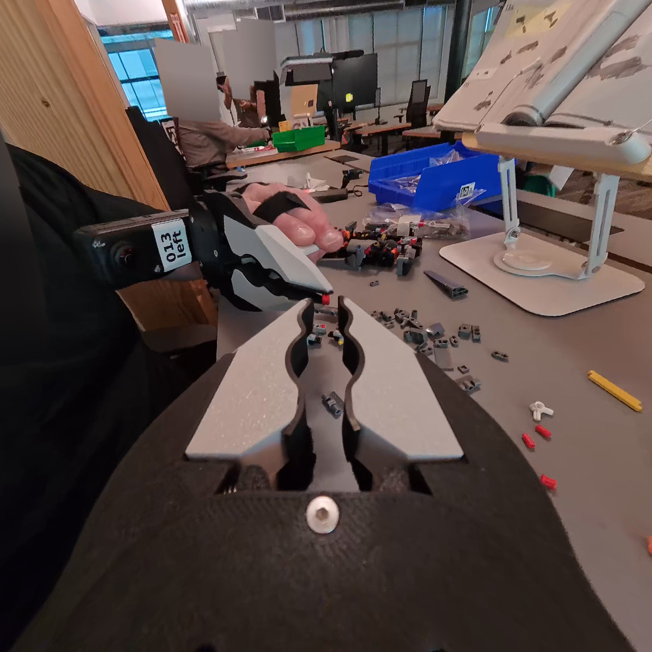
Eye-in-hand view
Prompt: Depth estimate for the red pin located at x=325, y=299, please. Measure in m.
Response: 0.169 meters.

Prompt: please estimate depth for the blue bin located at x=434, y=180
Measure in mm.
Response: 582 millimeters.

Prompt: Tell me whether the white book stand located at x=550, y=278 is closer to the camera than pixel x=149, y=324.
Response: Yes.

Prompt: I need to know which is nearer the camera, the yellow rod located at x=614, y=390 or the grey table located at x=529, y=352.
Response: The yellow rod.

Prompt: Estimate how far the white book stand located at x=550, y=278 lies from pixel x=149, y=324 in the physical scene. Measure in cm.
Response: 91.3 centimeters.

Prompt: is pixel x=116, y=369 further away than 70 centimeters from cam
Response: No.

